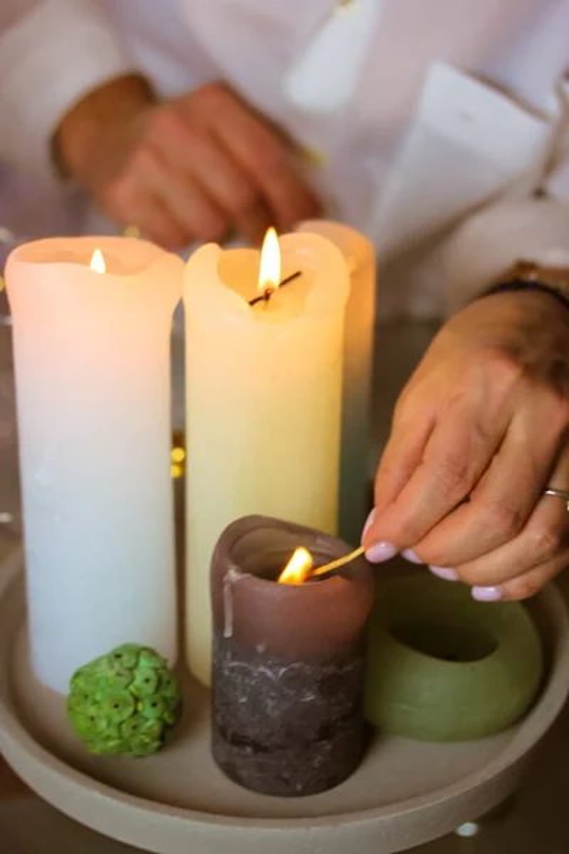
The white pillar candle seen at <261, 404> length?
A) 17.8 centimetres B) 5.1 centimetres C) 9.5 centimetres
A
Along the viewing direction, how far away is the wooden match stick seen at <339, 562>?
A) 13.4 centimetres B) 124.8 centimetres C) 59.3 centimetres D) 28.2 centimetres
C
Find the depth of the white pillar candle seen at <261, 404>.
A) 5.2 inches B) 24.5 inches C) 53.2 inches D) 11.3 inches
B
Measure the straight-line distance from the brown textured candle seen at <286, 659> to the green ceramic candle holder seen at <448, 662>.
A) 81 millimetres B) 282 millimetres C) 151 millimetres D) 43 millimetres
A
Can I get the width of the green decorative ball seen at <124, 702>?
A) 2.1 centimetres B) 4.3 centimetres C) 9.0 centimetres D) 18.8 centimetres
B
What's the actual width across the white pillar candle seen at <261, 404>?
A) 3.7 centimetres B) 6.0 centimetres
B
